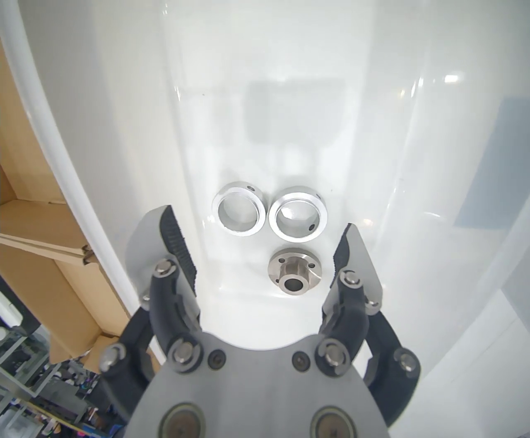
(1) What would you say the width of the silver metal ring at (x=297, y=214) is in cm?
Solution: 4.9 cm.
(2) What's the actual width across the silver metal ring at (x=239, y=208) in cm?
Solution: 4.8 cm.
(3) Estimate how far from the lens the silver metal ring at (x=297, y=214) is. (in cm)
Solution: 18.0 cm.
